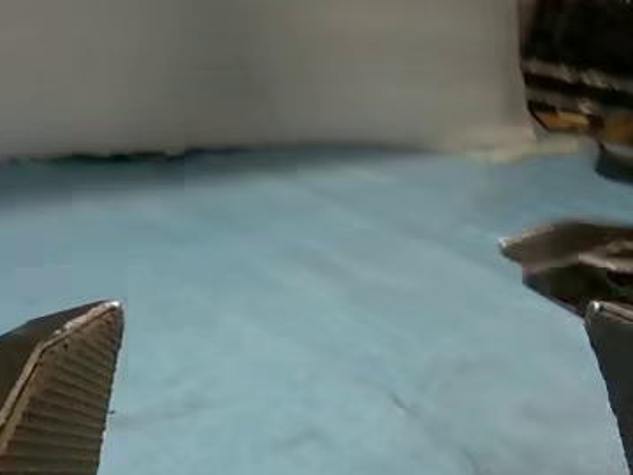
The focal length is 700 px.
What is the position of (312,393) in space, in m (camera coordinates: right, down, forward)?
(-0.002, 0.070, 0.308)

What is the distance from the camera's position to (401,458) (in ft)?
0.879

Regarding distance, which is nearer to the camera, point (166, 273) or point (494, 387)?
point (494, 387)

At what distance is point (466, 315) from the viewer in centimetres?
41.9

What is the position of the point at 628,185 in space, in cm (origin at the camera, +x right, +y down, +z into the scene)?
(40.2, -6.6, 90.6)

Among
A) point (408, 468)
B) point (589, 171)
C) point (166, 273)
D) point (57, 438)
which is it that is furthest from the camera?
point (589, 171)

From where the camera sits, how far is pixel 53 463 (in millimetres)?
76

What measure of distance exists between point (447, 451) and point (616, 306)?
0.623 feet

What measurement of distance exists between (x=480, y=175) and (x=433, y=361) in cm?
50.6

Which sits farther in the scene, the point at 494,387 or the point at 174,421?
the point at 494,387

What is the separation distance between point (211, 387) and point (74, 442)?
0.220 metres

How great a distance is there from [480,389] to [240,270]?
0.571ft

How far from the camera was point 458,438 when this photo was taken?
11.18 inches

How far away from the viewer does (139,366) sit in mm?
307

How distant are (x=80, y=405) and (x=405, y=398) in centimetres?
24.4

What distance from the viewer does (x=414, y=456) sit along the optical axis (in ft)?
0.882

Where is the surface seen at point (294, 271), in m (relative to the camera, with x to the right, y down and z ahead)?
(-0.014, 0.023, 0.447)

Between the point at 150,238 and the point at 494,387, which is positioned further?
the point at 150,238

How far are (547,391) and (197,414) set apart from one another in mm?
168

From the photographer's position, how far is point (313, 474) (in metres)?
0.252

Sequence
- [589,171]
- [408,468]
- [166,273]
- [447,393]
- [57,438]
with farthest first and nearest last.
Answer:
1. [589,171]
2. [166,273]
3. [447,393]
4. [408,468]
5. [57,438]

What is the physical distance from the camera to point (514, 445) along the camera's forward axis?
0.281m

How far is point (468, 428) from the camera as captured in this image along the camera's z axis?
0.292 meters
